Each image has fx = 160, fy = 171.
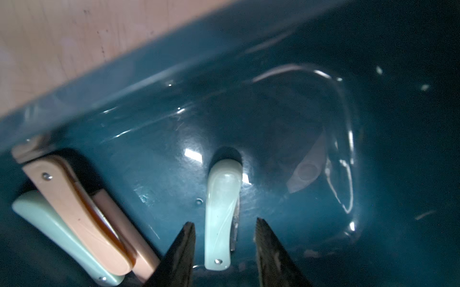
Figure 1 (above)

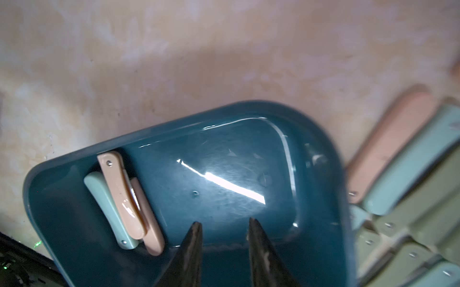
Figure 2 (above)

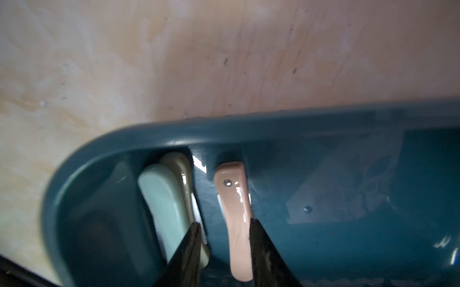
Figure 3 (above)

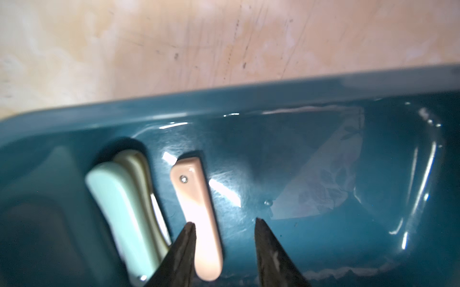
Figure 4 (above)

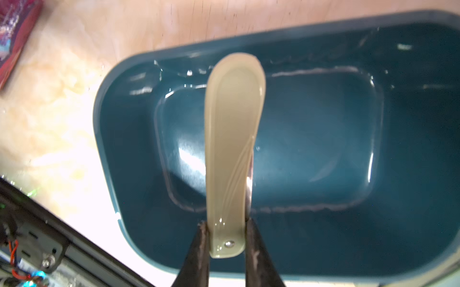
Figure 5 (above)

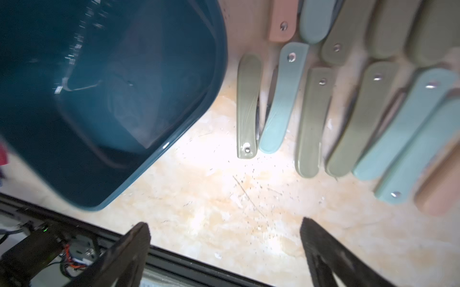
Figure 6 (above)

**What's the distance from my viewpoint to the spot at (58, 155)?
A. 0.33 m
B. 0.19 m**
B. 0.19 m

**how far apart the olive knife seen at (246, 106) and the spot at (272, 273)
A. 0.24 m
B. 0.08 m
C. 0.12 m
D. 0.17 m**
A. 0.24 m

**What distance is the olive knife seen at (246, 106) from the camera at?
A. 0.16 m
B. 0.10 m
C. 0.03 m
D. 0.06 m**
A. 0.16 m

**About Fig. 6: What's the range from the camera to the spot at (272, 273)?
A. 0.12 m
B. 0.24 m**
B. 0.24 m

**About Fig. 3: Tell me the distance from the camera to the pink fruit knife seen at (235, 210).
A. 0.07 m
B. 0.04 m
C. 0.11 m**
C. 0.11 m

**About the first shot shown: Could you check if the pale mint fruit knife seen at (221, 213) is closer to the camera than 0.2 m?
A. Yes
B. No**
A. Yes

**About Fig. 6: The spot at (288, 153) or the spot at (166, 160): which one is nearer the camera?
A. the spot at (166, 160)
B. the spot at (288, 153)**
B. the spot at (288, 153)

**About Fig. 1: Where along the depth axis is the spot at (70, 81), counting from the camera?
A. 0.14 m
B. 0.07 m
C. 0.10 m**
C. 0.10 m

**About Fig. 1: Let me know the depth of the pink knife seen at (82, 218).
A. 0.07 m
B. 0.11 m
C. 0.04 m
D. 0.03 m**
B. 0.11 m

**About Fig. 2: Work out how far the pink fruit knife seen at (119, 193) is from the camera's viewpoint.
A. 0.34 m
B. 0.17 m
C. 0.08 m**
B. 0.17 m

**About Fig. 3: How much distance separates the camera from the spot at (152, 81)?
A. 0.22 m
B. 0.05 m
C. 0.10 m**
C. 0.10 m

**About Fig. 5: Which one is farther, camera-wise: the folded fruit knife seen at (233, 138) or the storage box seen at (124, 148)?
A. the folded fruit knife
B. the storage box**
B. the storage box

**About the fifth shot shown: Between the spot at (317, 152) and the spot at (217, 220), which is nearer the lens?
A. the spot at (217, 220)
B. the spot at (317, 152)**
A. the spot at (217, 220)

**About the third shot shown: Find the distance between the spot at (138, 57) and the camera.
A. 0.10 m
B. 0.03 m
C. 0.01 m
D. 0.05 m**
A. 0.10 m

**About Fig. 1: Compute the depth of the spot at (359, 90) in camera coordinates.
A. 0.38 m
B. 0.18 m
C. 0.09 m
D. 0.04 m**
C. 0.09 m

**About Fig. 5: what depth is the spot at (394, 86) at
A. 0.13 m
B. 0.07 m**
A. 0.13 m

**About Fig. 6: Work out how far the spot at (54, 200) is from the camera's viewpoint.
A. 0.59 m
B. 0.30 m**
B. 0.30 m

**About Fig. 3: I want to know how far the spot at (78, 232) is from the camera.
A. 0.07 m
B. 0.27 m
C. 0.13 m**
A. 0.07 m

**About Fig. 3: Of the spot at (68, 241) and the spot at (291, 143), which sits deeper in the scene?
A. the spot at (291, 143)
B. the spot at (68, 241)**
A. the spot at (291, 143)

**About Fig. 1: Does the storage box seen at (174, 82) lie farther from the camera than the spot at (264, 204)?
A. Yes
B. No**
B. No

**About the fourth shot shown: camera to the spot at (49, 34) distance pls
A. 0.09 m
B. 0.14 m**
A. 0.09 m

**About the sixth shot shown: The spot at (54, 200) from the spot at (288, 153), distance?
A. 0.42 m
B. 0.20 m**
A. 0.42 m

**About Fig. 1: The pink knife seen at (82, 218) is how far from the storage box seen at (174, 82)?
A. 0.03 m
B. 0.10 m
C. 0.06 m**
B. 0.10 m

